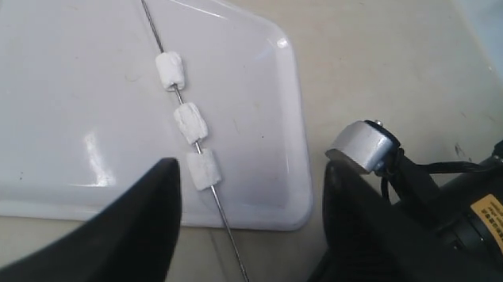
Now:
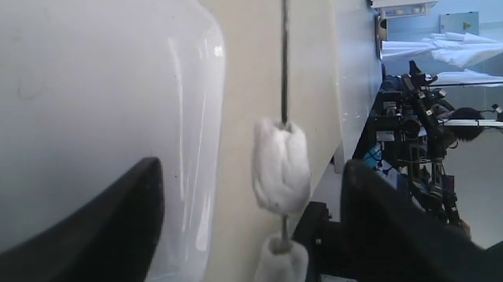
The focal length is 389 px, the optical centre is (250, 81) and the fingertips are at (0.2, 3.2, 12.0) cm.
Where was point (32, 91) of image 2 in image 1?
[134, 76]
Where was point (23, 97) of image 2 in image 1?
[129, 80]
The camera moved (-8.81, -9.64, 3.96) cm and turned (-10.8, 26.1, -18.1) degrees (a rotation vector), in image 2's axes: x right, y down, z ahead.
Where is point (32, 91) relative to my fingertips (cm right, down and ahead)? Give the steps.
Same point in image 1: (134, 76)
Lens distortion: small
With the camera's turn undone = (134, 76) rotated by (10.8, -26.1, 18.1) degrees = (-90, -95)
Shift in y = -95 - 91 = -186 px
Pixels from centre = -95 - 81 = -176 px
Depth = (focal length × move down - pixels from centre × move ahead) / shift = (389 × (-9.64) - (-176) × 3.96) / (-186) = (-3749.96 - (-696.96)) / (-186) = -3053 / (-186) = 16.4 cm
Right of the camera = (x - centre x) × depth / focal length = (32 - 250) × 16.4 / 389 = -9.2 cm
Down from the camera = (y - centre y) × depth / focal length = (91 - 81) × 16.4 / 389 = 0.4 cm
Offset = (right, down, depth) - fingertips = (-9.2, 0.4, 16.4) - (0.2, 3.2, 12.0) = (-9.4, -2.8, 4.4) cm
If I closed now, would that point be between the fingertips? no
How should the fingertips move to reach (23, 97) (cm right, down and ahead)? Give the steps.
Same point in image 1: (129, 80)
Lens distortion: small
With the camera's turn undone = (129, 80) rotated by (10.8, -26.1, 18.1) degrees = (-100, -93)
Shift in y = -93 - 97 = -190 px
Pixels from centre = -93 - 81 = -174 px
Depth = (focal length × move down - pixels from centre × move ahead) / shift = (389 × (-9.64) - (-174) × 3.96) / (-190) = (-3749.96 - (-689.04)) / (-190) = -3060.92 / (-190) = 16.1 cm
Right of the camera = (x - centre x) × depth / focal length = (23 - 250) × 16.1 / 389 = -9.4 cm
Down from the camera = (y - centre y) × depth / focal length = (97 - 81) × 16.1 / 389 = 0.7 cm
Offset = (right, down, depth) - fingertips = (-9.4, 0.7, 16.1) - (0.2, 3.2, 12.0) = (-9.6, -2.5, 4.1) cm
If I closed now, would that point be between the fingertips? no
